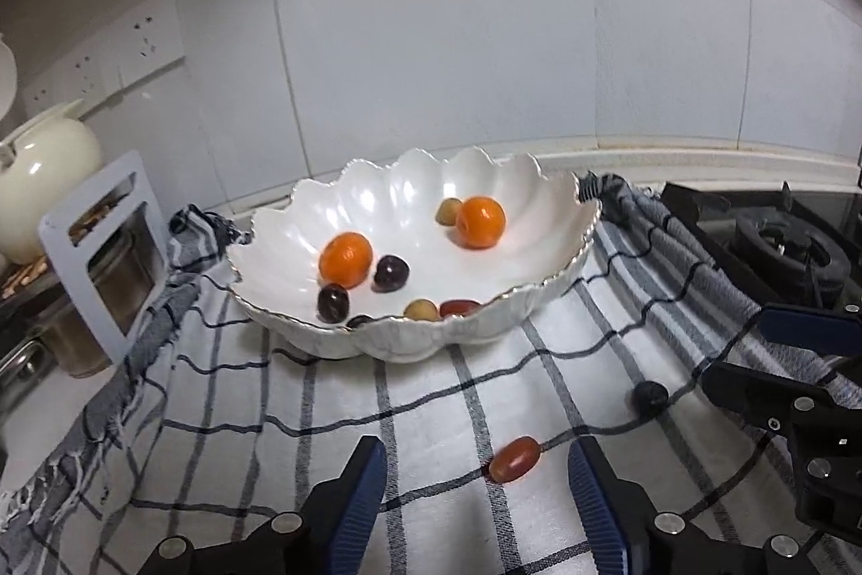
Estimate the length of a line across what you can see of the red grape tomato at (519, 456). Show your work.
True size ≈ 3.2 cm
Edge pixels: (486, 477), (540, 445)
Size in pixels = √((540 - 486)² + (477 - 445)²) = 63 px
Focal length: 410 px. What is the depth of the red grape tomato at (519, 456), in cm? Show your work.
Depth = focal length × true size / size in pixels = 410 × 3.2 / 63 = 20.8 cm
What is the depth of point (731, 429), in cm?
20.5
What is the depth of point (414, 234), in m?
0.383
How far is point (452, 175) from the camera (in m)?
0.400
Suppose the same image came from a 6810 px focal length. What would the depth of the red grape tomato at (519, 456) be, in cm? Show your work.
Depth = focal length × true size / size in pixels = 6810 × 3.2 / 63 = 345.9 cm
